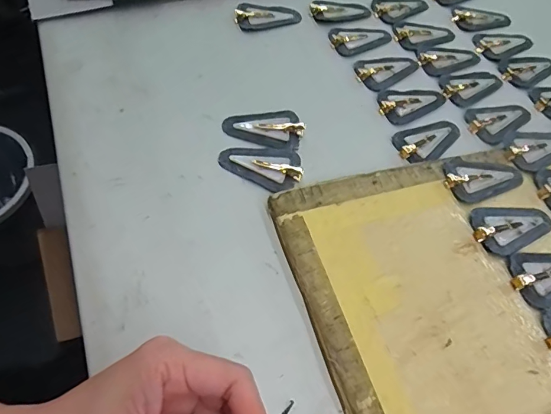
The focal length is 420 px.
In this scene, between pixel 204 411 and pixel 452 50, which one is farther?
pixel 452 50

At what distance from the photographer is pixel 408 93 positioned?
40.5 centimetres

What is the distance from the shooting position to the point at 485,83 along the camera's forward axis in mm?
420

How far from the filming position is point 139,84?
0.384 m

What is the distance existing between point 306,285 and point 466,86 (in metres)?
0.272

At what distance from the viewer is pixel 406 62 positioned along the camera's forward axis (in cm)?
42.9

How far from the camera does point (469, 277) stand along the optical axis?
304 mm

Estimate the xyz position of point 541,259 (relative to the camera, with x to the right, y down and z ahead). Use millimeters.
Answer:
(201, 40, 311)

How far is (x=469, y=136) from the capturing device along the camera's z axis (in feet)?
1.264

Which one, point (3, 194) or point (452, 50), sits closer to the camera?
point (452, 50)

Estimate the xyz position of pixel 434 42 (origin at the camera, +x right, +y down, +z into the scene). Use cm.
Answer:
(17.1, -17.7, 44.6)

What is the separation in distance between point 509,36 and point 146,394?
500 millimetres

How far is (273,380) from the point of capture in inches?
10.57

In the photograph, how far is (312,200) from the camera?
32.5 centimetres

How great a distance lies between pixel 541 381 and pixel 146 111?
1.207 feet

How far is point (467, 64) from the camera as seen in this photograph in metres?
0.432

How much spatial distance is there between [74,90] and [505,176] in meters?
0.381

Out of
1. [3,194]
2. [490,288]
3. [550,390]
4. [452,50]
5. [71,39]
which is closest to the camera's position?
[550,390]

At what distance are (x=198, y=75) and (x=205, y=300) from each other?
0.220 meters

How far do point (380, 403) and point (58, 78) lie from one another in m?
0.371

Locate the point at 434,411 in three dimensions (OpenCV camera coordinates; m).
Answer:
(0.099, 0.127, 0.257)

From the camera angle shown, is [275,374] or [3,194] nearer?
[275,374]

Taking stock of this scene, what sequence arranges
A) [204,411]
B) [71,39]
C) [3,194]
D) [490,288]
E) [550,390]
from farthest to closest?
[3,194]
[71,39]
[490,288]
[550,390]
[204,411]
